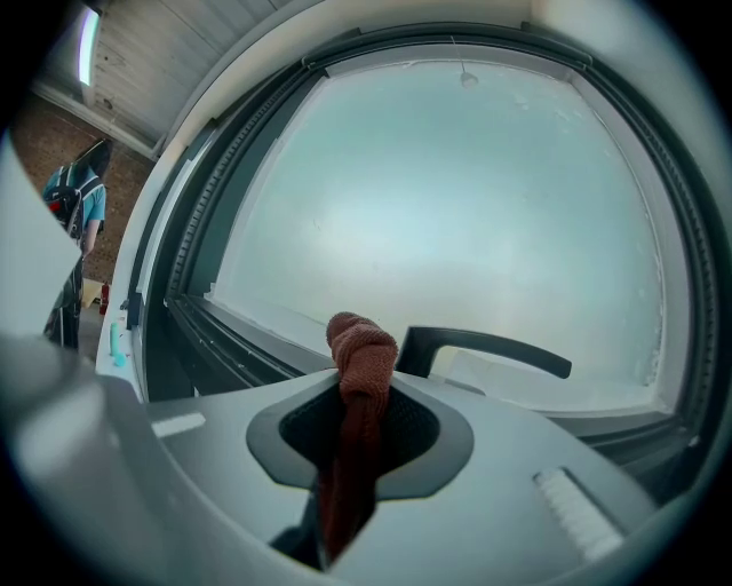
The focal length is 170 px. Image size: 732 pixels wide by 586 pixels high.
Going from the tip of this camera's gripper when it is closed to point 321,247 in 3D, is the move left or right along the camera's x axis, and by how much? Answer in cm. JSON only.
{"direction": "left", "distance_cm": 4.8}

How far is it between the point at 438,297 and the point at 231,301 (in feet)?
1.042

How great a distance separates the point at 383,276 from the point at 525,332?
0.147 m

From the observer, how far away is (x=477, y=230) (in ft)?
0.499

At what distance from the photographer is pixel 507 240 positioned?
0.461ft

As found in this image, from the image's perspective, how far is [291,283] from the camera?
0.214m

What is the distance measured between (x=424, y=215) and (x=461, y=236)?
0.044 metres

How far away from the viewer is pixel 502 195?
14.8 cm

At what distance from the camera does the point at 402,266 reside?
17.1 cm

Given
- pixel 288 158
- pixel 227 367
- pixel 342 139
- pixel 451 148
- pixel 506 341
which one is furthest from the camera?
pixel 288 158

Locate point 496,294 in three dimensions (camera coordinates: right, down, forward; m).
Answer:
(0.119, 0.007, 0.137)

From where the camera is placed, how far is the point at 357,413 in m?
0.073

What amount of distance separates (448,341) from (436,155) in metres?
0.222

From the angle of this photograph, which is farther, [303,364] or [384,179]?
[384,179]

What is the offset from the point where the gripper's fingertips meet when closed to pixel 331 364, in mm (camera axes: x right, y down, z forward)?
(-28, 23, 53)

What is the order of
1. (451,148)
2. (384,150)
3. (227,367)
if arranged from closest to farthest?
(227,367) → (451,148) → (384,150)

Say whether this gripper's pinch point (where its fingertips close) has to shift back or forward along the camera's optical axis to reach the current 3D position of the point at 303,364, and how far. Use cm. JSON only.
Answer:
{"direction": "forward", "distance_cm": 4.0}

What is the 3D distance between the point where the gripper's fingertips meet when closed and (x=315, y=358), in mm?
78

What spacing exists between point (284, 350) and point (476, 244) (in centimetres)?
22.3

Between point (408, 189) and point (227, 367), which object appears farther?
point (408, 189)

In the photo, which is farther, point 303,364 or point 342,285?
point 342,285

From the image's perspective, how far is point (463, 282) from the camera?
0.149m

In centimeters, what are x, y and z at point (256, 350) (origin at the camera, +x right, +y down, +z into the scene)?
(-10.7, 6.2, 14.7)

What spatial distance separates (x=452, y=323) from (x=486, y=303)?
0.037 m

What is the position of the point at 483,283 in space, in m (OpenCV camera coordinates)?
(0.108, -0.004, 0.143)

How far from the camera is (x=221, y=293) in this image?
272 mm

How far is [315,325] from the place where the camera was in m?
0.189
